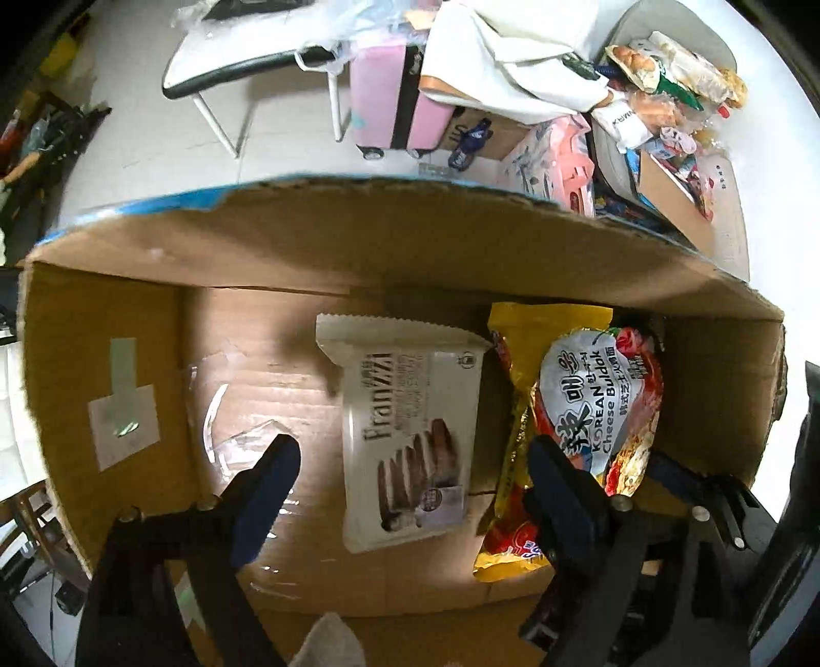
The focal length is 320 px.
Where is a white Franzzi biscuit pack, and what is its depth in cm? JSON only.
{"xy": [410, 436], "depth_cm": 12.8}
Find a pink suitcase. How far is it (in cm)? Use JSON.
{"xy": [395, 103], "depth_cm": 50.1}
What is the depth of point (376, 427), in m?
0.125
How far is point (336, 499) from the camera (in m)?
0.157
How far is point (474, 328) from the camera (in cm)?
15.1
